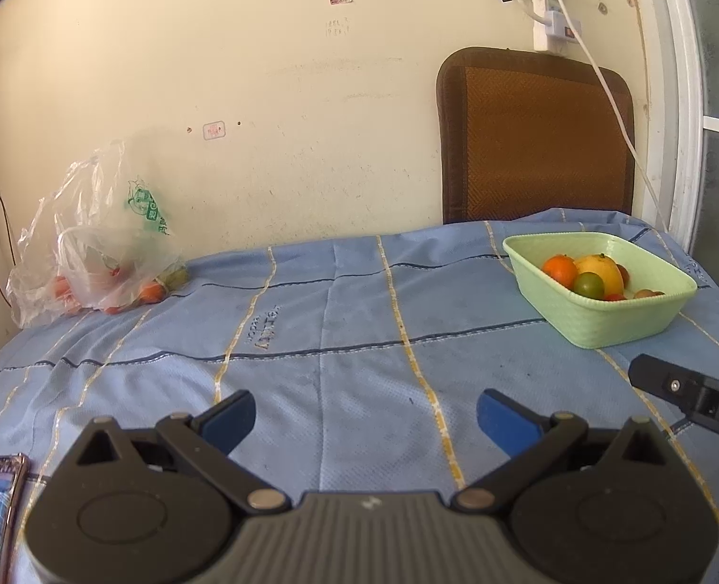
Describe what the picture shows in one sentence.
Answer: A dark two-fingered gripper is in front of a blue-covered surface holding a pale green basket of fruit on the right and a clear plastic bag with reddish items on the left, against a cream wall.
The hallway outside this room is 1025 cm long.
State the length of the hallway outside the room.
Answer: The hallway is 1025 cm long.
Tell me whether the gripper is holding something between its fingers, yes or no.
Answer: No, it's empty.
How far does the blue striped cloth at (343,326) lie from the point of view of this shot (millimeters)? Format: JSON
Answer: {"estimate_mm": 323}
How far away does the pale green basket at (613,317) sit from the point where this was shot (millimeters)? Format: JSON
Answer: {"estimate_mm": 218}
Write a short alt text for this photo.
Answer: A robot gripper faces a table with a blue cloth, a basket of fruit and a plastic bag.
